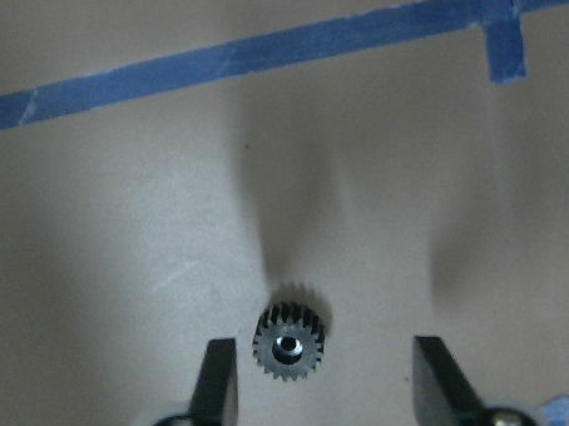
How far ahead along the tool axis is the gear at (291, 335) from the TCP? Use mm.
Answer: 18 millimeters.
